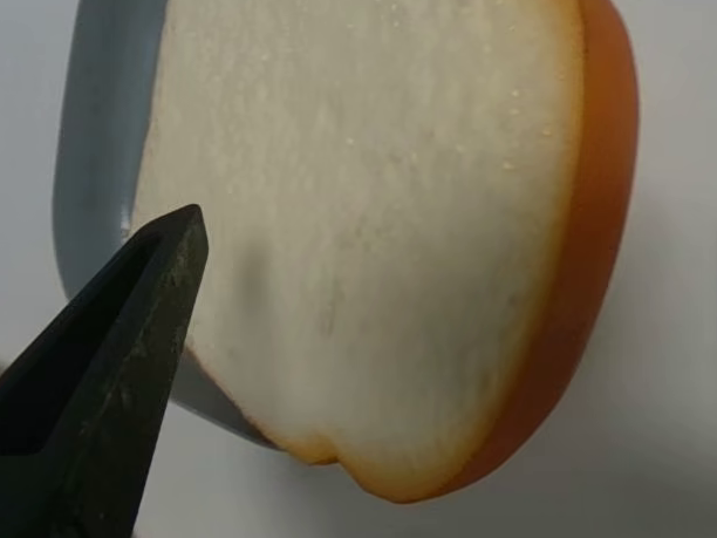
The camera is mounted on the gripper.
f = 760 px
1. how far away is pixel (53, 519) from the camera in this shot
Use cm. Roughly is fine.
7
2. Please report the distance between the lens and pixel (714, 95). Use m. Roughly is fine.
0.14
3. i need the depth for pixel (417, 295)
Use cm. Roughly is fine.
13
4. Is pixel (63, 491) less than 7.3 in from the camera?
Yes.
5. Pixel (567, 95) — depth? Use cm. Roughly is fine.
11
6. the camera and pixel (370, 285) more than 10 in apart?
No.
